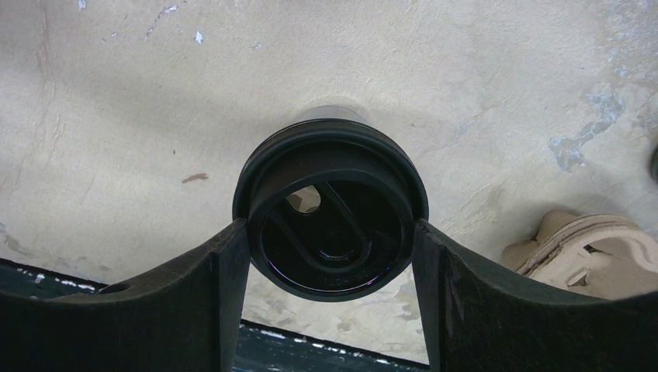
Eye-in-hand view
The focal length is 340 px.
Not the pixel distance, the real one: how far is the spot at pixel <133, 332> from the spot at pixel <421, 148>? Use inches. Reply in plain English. Somewhere around 8.6 in.
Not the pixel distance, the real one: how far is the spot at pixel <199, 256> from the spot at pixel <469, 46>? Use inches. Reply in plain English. Somewhere around 8.1 in.
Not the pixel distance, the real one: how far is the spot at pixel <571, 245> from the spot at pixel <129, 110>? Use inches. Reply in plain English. Somewhere around 12.2 in.
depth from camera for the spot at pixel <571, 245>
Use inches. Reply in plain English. I'd say 8.4 in.
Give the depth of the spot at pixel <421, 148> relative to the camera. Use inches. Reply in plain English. It's 9.7 in away.
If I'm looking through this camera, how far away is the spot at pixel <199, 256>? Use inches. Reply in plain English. The depth is 3.9 in.
